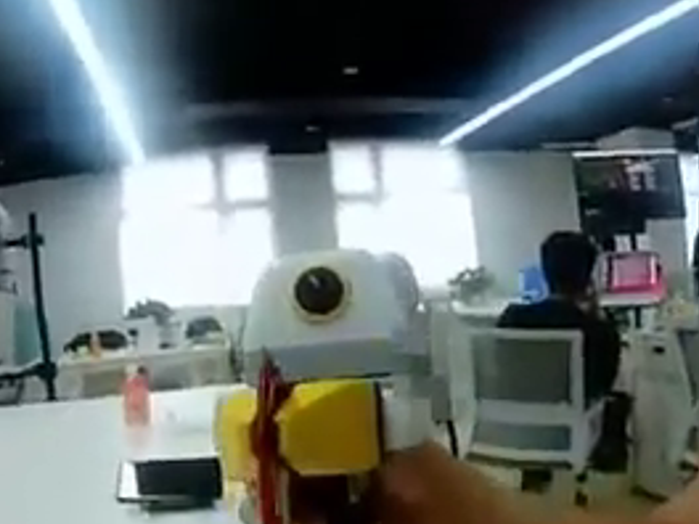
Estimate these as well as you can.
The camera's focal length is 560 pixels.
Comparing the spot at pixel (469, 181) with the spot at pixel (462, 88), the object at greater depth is the spot at pixel (469, 181).
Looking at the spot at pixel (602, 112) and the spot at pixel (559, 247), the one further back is the spot at pixel (602, 112).
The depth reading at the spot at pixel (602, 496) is 8 feet.
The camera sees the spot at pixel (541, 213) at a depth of 20 feet.
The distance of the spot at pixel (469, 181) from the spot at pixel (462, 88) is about 5 feet.
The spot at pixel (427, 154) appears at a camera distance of 19 feet.
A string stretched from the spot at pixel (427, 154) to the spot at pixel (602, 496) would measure 14 feet.
